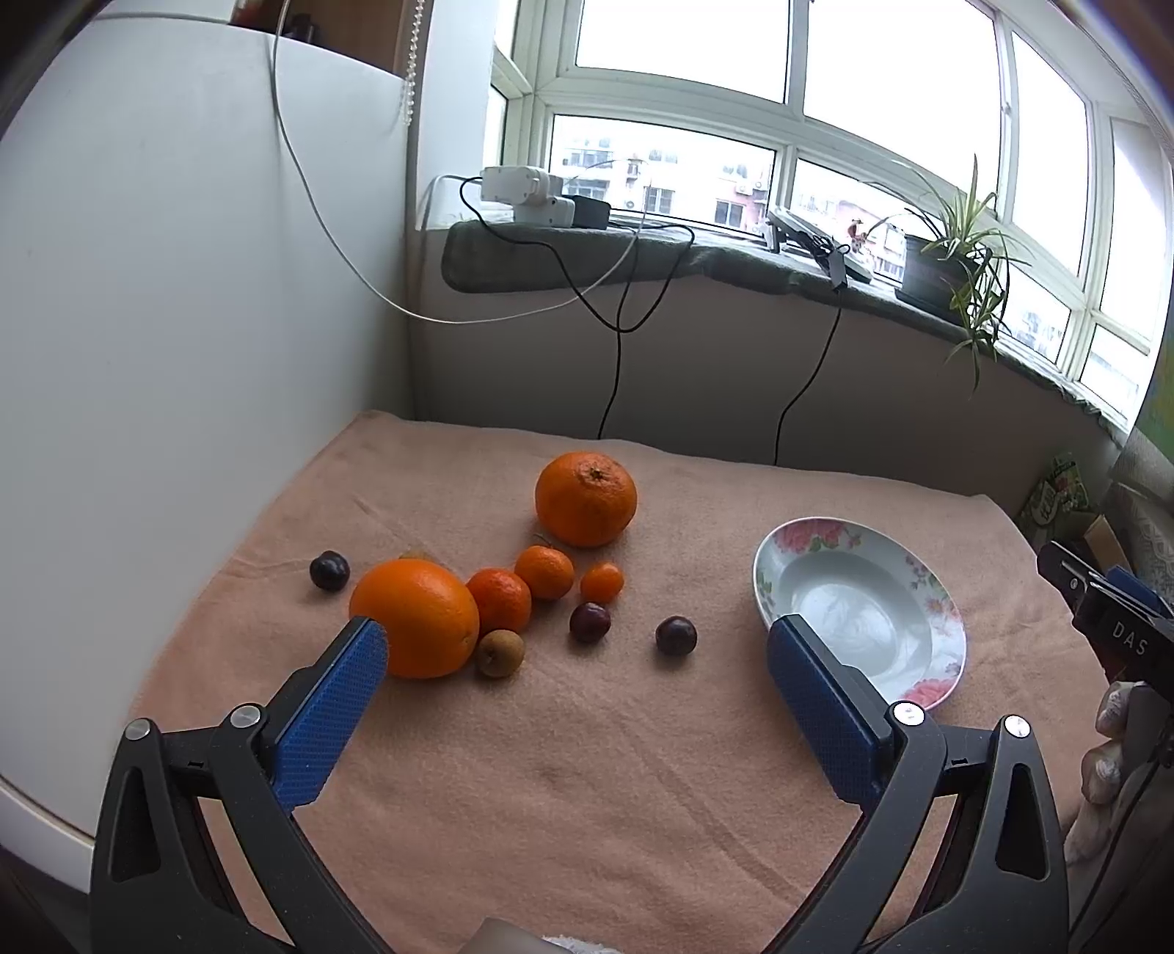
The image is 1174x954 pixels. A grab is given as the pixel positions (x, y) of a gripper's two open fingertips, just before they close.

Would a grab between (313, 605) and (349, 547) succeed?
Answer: Yes

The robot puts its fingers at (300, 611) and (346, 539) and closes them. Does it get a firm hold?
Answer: Yes

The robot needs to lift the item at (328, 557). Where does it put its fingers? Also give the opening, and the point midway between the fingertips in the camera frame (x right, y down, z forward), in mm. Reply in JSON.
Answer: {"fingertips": [[299, 587], [362, 561]], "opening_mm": 50, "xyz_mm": [-166, 59, 268]}

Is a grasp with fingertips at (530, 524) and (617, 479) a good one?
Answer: Yes

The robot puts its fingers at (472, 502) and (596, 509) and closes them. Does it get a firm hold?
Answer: No

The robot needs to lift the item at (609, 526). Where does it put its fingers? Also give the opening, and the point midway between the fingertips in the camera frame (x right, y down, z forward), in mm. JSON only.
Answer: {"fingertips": [[523, 498], [646, 513]], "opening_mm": 90, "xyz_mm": [5, 13, 328]}

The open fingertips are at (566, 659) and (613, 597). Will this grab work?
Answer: No

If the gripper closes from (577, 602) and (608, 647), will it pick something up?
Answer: Yes

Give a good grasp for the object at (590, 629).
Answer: [[551, 605], [630, 646]]

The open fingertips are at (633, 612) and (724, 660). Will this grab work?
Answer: Yes

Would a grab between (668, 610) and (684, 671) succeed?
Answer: Yes

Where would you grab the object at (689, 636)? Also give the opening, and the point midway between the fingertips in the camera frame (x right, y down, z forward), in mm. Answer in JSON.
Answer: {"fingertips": [[640, 626], [711, 654]], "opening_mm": 47, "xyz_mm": [59, 92, 256]}

